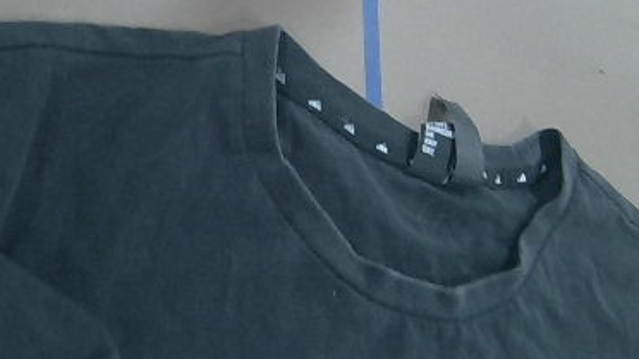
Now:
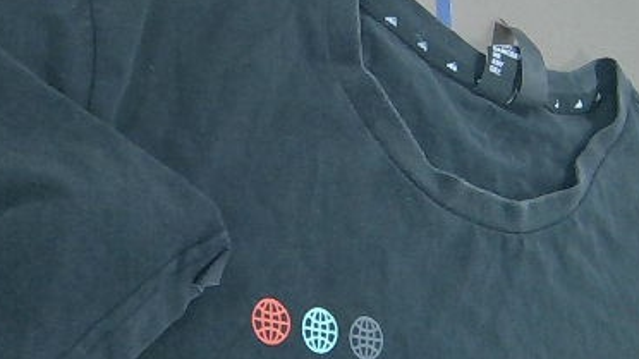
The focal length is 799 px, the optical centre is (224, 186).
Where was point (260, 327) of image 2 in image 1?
out of view
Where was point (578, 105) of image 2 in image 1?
[521, 179]
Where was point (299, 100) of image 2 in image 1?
[210, 196]
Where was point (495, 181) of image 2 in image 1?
[430, 266]
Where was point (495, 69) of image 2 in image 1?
[428, 149]
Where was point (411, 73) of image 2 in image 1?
[336, 158]
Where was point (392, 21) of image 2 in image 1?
[316, 105]
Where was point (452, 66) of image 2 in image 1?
[382, 147]
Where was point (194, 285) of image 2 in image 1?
out of view
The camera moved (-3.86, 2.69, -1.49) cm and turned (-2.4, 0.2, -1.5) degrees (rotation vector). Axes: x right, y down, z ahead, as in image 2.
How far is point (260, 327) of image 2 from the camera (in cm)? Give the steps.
In image 1: out of view, so can't triangulate
Depth by eye ~ 30.4 cm
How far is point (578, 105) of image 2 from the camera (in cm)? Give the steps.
In image 1: (521, 179)
Lens distortion: small
Without the rotation = (521, 179) rotated by (2.4, -0.2, 1.5) degrees = (519, 153)
Shift in x = 519 - 578 = -59 px
Pixels from centre = 519 - 224 = 295 px
Depth = (focal length * move right - pixels from centre * move ahead) / shift = (799 * (-3.86) - 295 * (-1.49)) / (-59) = (-3084.14 - (-439.55)) / (-59) = -2644.59 / (-59) = 44.8 cm
